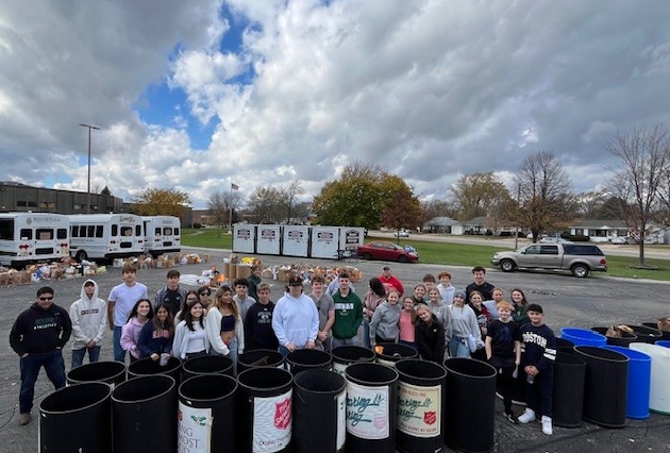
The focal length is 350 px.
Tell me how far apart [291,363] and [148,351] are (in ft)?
5.79

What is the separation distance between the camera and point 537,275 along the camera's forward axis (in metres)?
19.1

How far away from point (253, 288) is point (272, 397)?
3338 millimetres

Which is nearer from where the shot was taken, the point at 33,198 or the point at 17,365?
the point at 17,365

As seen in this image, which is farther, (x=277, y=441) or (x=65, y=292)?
(x=65, y=292)

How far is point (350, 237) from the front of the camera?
2487 centimetres

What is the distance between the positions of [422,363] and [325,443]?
149cm

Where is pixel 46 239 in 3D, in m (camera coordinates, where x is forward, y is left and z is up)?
(16.15, 13.21, -0.61)

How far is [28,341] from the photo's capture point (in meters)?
4.18

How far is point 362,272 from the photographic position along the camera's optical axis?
1780cm

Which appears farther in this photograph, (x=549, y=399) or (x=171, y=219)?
(x=171, y=219)

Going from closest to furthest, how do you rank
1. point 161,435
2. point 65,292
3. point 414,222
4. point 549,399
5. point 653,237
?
point 161,435
point 549,399
point 65,292
point 653,237
point 414,222

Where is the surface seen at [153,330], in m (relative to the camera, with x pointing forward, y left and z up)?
(4.44, 2.28, -1.30)

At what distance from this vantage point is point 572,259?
1900cm

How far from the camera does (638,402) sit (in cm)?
469

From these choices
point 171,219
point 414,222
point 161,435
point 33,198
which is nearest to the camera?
point 161,435

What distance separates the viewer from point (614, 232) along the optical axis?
76.0m

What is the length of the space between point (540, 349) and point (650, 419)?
6.39ft

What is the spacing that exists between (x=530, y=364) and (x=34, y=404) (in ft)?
21.2

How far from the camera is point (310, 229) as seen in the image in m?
24.8

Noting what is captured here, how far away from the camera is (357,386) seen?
363cm

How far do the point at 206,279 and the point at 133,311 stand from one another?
8.95 m

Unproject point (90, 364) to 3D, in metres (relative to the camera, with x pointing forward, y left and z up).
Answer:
(3.98, 2.75, -1.55)
